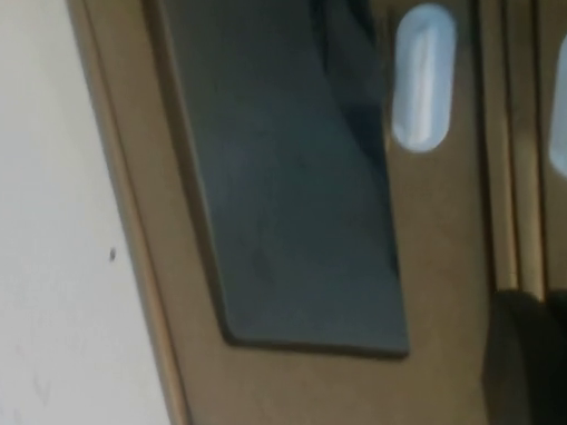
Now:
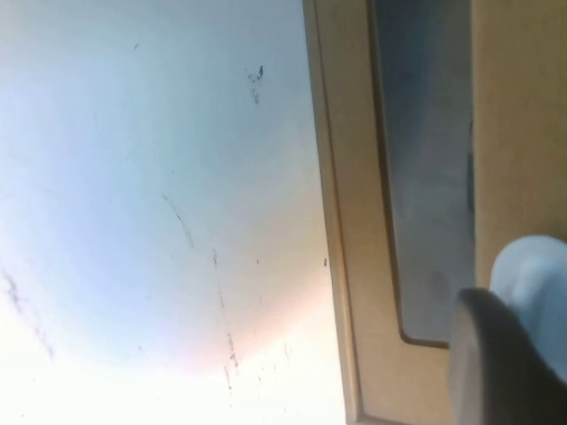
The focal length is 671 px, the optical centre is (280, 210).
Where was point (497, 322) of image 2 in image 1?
on the gripper
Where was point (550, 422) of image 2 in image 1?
on the gripper
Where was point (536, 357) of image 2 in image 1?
on the gripper
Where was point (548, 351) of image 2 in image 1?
on the gripper
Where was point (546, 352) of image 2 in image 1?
on the gripper
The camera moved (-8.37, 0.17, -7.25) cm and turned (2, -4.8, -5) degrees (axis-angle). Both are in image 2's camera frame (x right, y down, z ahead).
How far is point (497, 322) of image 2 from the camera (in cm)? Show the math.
In image 1: it moves with the camera, so can't triangulate
Depth ≈ 10.0 cm
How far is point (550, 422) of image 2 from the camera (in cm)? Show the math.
In image 1: it moves with the camera, so can't triangulate
Depth ≈ 7.4 cm
